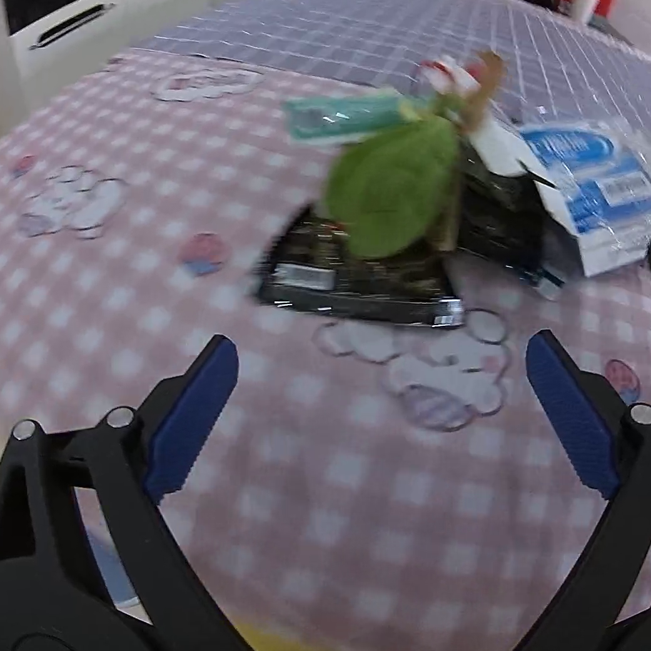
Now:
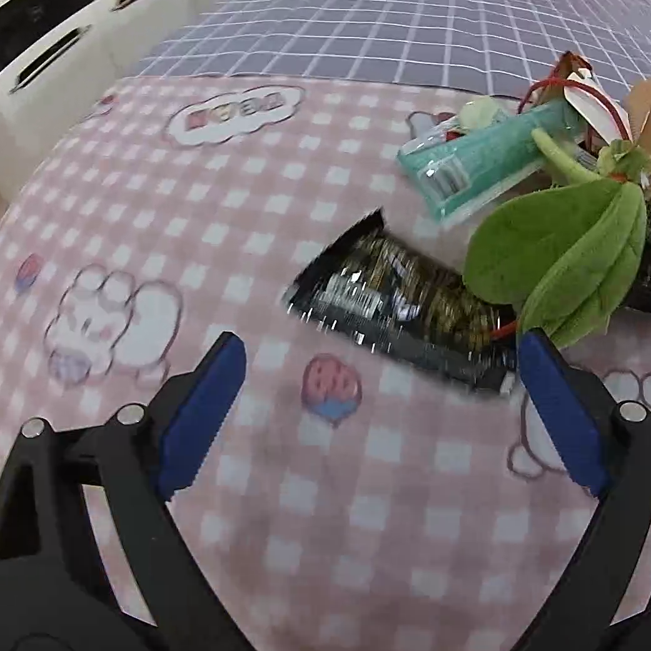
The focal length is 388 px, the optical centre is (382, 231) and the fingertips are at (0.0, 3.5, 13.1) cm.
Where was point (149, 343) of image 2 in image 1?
[95, 213]
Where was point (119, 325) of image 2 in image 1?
[80, 202]
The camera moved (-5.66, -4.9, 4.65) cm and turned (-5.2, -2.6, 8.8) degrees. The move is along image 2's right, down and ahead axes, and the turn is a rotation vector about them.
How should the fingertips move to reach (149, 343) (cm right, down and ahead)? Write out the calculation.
Match in image 1: (95, 213)
Lens distortion: too large to triangulate
Estimated depth ≈ 13.7 cm
Right of the camera ≈ -9.9 cm
Down from the camera ≈ 4.8 cm
Offset = (right, down, depth) − fingertips = (-9.9, 4.8, 13.7) − (0.0, 3.5, 13.1) = (-9.9, 1.3, 0.6) cm
If I closed now, would that point be between the fingertips? no
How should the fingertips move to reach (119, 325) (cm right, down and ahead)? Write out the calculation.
Match in image 1: (80, 202)
Lens distortion: too large to triangulate
Estimated depth ≈ 14.1 cm
Right of the camera ≈ -11.8 cm
Down from the camera ≈ 4.3 cm
Offset = (right, down, depth) − fingertips = (-11.8, 4.3, 14.1) − (0.0, 3.5, 13.1) = (-11.8, 0.8, 1.0) cm
If I closed now, would that point be between the fingertips? no
